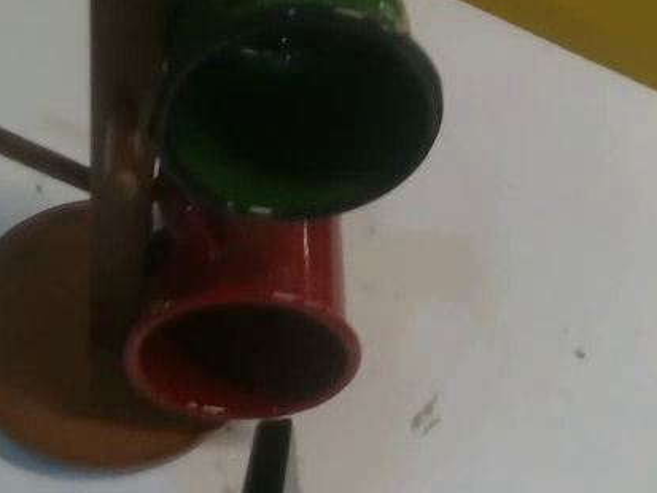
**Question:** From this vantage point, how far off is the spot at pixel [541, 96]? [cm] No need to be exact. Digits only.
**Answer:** 65

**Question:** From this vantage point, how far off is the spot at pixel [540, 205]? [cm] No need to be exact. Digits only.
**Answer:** 60

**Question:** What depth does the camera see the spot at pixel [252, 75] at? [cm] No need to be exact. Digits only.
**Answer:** 34

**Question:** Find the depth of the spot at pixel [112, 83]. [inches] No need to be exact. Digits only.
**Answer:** 12

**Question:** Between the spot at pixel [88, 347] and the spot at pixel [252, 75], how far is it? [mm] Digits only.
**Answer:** 180

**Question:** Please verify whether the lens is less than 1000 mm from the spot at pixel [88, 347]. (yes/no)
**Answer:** yes

